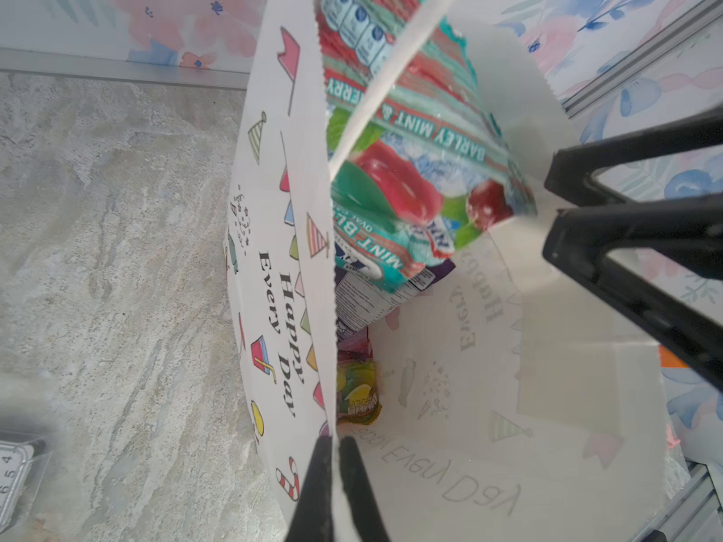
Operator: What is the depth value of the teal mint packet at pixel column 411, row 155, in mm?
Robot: 118 mm
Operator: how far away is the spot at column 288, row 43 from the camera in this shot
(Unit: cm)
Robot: 9.2 cm
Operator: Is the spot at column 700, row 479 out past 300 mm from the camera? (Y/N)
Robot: Y
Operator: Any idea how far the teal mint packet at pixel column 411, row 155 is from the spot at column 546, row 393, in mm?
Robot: 144 mm
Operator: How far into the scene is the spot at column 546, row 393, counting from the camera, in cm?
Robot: 17.3 cm
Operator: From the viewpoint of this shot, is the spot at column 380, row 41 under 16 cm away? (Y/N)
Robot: Y
